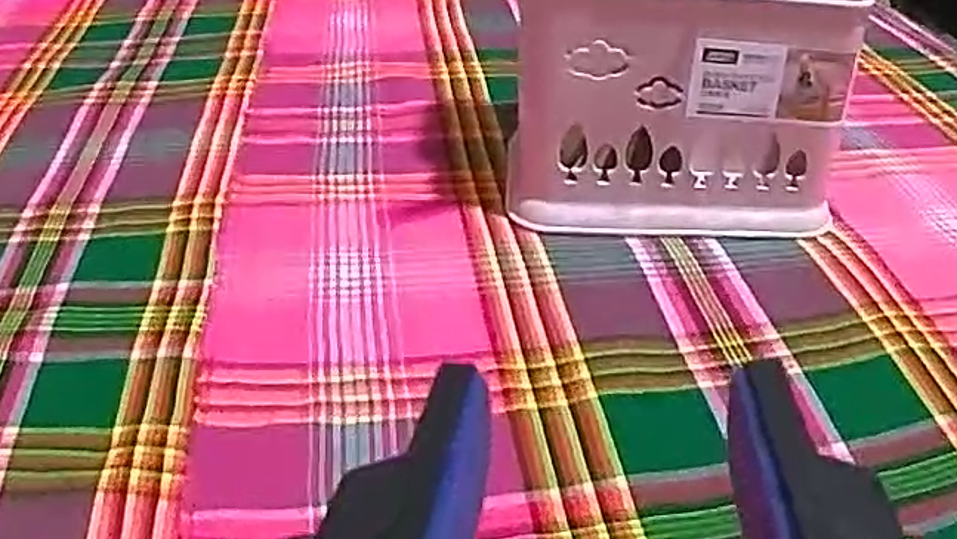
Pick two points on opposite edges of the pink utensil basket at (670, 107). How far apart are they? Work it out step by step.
Actual size ≈ 13.9 cm
Edges: (519, 48), (856, 62)
Apparent size = √((856 - 519)² + (62 - 48)²) = 337 px
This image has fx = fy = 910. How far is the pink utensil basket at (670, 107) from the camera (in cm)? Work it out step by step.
Depth = focal length · actual size / apparent size = 910 · 13.9 / 337 = 37.5 cm
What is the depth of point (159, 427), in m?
0.26
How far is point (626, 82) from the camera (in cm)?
36.5
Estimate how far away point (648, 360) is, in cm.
31.6
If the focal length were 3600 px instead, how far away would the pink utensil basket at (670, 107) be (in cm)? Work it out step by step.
Depth = focal length · actual size / apparent size = 3600 · 13.9 / 337 = 148.5 cm
